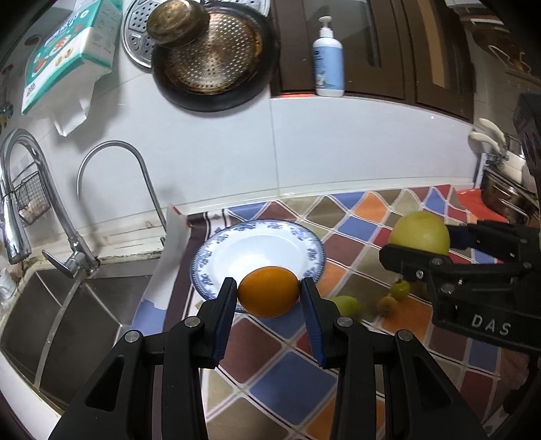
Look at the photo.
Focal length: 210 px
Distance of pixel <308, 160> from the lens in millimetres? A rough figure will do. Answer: 406 millimetres
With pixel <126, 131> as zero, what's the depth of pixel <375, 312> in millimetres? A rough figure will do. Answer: -83 millimetres
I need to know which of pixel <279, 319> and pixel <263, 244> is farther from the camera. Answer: Pixel <263, 244>
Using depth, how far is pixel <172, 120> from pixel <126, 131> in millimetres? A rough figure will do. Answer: 110 millimetres
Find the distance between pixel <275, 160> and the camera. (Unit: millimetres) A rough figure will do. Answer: 399 millimetres
